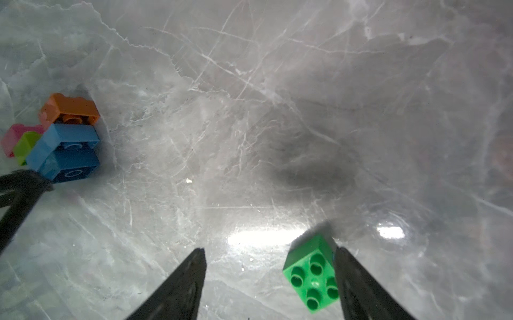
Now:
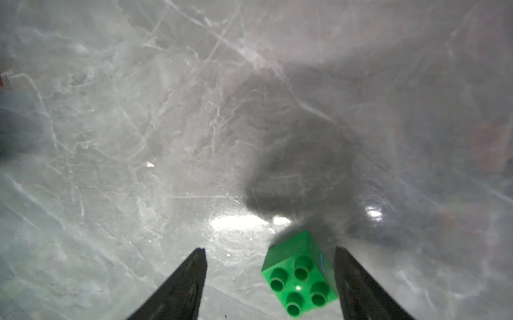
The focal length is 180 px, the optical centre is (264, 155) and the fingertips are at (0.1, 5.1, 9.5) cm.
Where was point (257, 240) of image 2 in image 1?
[276, 245]
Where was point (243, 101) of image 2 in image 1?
[264, 129]
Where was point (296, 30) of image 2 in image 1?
[305, 75]
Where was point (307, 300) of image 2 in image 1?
[324, 294]
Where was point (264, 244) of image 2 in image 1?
[283, 249]
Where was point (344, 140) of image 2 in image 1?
[347, 158]
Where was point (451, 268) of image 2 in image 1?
[453, 272]
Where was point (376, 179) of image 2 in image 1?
[377, 190]
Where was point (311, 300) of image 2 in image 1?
[327, 294]
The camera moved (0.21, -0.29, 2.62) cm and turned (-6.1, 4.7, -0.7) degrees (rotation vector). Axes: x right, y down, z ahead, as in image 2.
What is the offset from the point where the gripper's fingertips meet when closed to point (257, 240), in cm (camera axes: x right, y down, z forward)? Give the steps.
Match in image 1: (276, 245)
Lens distortion: small
Corrected for the turn = (276, 245) rotated by (6.1, -4.7, 0.7) degrees = (260, 222)
Disparity in y = 222 - 240 = -18 px
Pixels from centre = 222 - 155 = 67 px
Depth = (focal length * move down - pixels from centre * move ahead) / disparity = (180 * (-0.29) - 67 * 2.62) / (-18) = (-52.2 - 175.54) / (-18) = -227.74 / (-18) = 12.7 cm
Right of the camera ≈ -0.5 cm
Down from the camera ≈ 5.6 cm
Offset = (right, down, depth) - fingertips = (-0.5, 5.6, 12.7) - (0.1, 5.1, 9.5) = (-0.6, 0.5, 3.2) cm
Between the fingers? no
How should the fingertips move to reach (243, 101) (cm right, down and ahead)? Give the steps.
Match in image 1: (264, 129)
Lens distortion: small
Corrected for the turn = (264, 129) rotated by (6.1, -4.7, 0.7) degrees = (249, 109)
Disparity in y = 109 - 101 = 8 px, too small to triangulate
Depth ≈ 10.8 cm
Right of the camera = (x - centre x) * depth / focal length = (243 - 264) * 10.8 / 180 = -1.3 cm
Down from the camera = (y - centre y) * depth / focal length = (101 - 155) * 10.8 / 180 = -3.2 cm
Offset = (right, down, depth) - fingertips = (-1.3, -3.2, 10.8) - (0.1, 5.1, 9.5) = (-1.4, -8.3, 1.3) cm
Between the fingers? no
